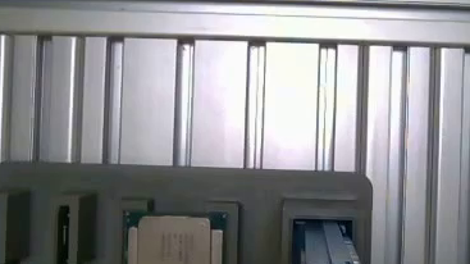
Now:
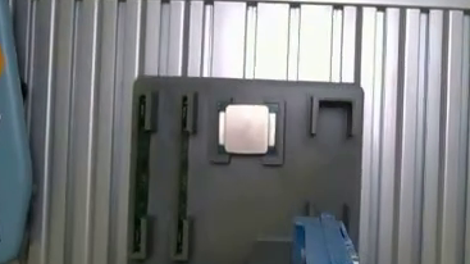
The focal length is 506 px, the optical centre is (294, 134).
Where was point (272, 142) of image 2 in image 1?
out of view
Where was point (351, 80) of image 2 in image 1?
[350, 166]
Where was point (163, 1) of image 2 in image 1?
[41, 38]
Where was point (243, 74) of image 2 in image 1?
[174, 157]
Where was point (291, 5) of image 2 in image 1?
[250, 43]
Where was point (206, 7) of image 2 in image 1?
[112, 46]
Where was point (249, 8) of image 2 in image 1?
[182, 47]
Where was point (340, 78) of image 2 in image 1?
[331, 163]
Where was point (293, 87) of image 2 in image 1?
[255, 181]
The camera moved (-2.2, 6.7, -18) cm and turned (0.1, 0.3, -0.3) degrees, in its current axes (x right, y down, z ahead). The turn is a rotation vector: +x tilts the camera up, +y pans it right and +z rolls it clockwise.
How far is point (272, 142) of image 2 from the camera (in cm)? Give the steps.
In image 1: out of view, so can't triangulate
Depth by eye ~ 43.5 cm
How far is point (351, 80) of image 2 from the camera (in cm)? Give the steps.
In image 1: (350, 166)
Lens distortion: small
Without the rotation = (350, 166) rotated by (-0.1, -0.3, 0.3) degrees = (347, 167)
Disparity in y = 167 - 80 = 87 px
Pixels from centre = 167 - 134 = 33 px
Depth = (focal length * move down - pixels from centre * move ahead) / disparity = (506 * 6.7 - 33 * (-18)) / 87 = (3390.2 - (-594)) / 87 = 3984.2 / 87 = 45.8 cm
